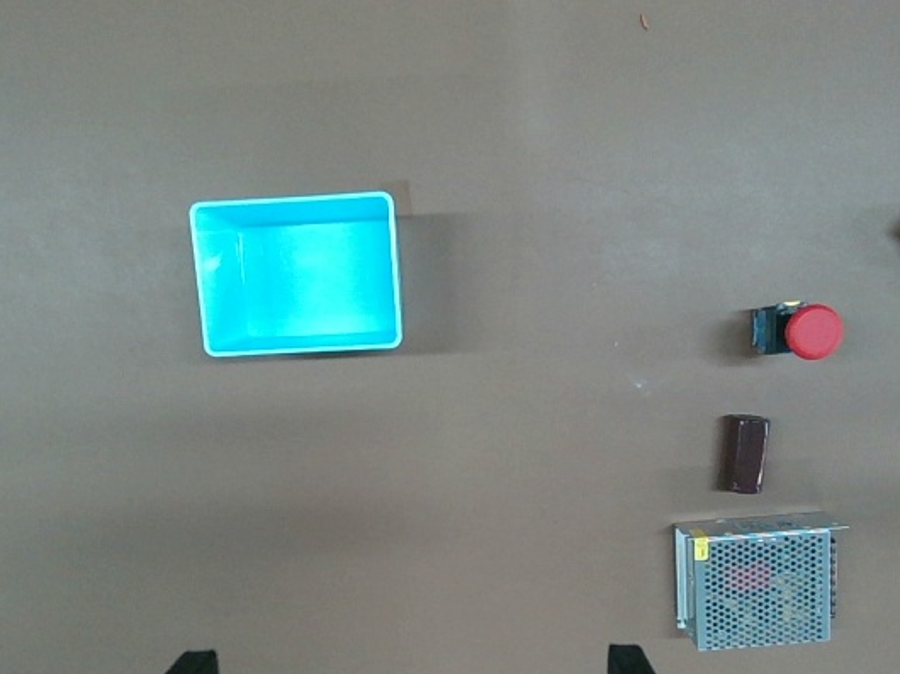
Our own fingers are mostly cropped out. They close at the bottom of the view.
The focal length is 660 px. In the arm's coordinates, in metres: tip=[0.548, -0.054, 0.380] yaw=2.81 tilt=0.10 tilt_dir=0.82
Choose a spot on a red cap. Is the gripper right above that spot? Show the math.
Red cap: at (814, 330)
Spot straight below the gripper: (464, 407)
Offset right in the image ≈ 0.247 m
Offset up in the image ≈ 0.063 m
Image right, in the arm's axes = (cos(yaw), sin(yaw)) = (cos(2.81), sin(2.81)) = (-0.946, 0.326)
Image up, in the arm's axes = (-sin(yaw), cos(yaw)) = (-0.326, -0.946)
Move = offset right · image right + offset up · image up = 0.247 · (-0.946, 0.326) + 0.063 · (-0.326, -0.946) = (-0.254, 0.021) m
Goal = tip + move = (0.548, -0.054) + (-0.254, 0.021) = (0.294, -0.033) m
Distance to move = √((-0.254)² + 0.021²) = 0.255 m
Lined up (within 0.02 m)? 0.255 ≥ 0.02, so no
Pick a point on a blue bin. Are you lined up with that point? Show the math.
Blue bin: at (296, 272)
Spot straight below the gripper: (464, 407)
Offset right in the image ≈ -0.134 m
Offset up in the image ≈ 0.113 m
Image right, in the arm's axes = (cos(yaw), sin(yaw)) = (cos(2.81), sin(2.81)) = (-0.946, 0.326)
Image up, in the arm's axes = (-sin(yaw), cos(yaw)) = (-0.326, -0.946)
Move = offset right · image right + offset up · image up = -0.134 · (-0.946, 0.326) + 0.113 · (-0.326, -0.946) = (0.090, -0.151) m
Goal = tip + move = (0.548, -0.054) + (0.090, -0.151) = (0.638, -0.205) m
Distance to move = √(0.090² + (-0.151)²) = 0.176 m
Lined up (within 0.02 m)? 0.176 ≥ 0.02, so no
